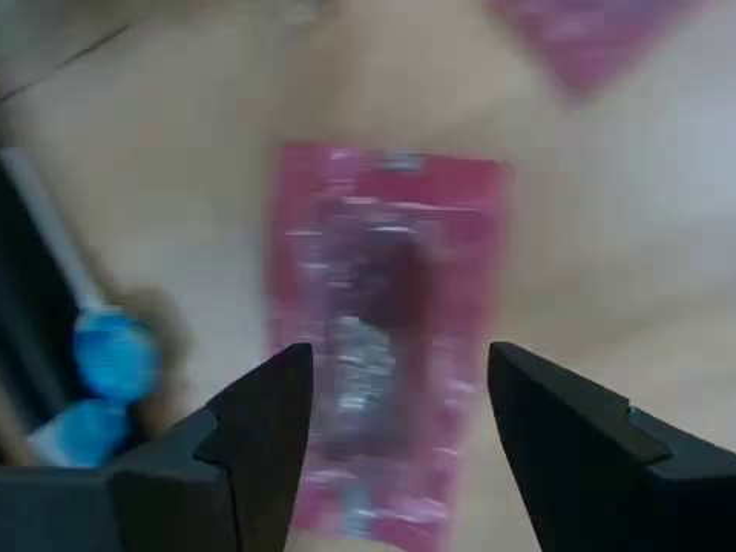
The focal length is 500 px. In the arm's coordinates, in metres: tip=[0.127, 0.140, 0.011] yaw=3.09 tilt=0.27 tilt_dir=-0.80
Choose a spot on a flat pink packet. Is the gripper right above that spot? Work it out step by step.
Flat pink packet: at (382, 331)
Where the gripper would land: (418, 336)
Error right in the image ≈ -0.010 m
Error up in the image ≈ 0.000 m
Image right, in the arm's axes = (cos(yaw), sin(yaw)) = (cos(3.09), sin(3.09)) = (-0.999, 0.052)
Image up, in the arm's axes = (-sin(yaw), cos(yaw)) = (-0.052, -0.999)
Move = error right · image right + error up · image up = -0.010 · (-0.999, 0.052) + 0.000 · (-0.052, -0.999) = (0.010, -0.001) m
New position = tip + move = (0.127, 0.140) + (0.010, -0.001) = (0.137, 0.139) m
Length of the move = √(0.010² + (-0.001)²) = 0.010 m
Lined up (within 0.02 m)? 0.010 < 0.02, so yes
